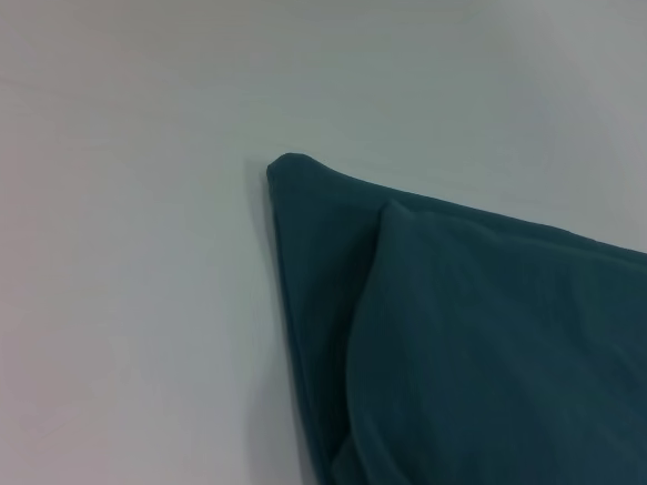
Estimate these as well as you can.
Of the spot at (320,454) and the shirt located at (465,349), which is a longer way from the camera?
The shirt located at (465,349).
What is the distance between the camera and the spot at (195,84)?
14.3 inches.
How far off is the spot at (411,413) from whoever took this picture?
9.8 inches.
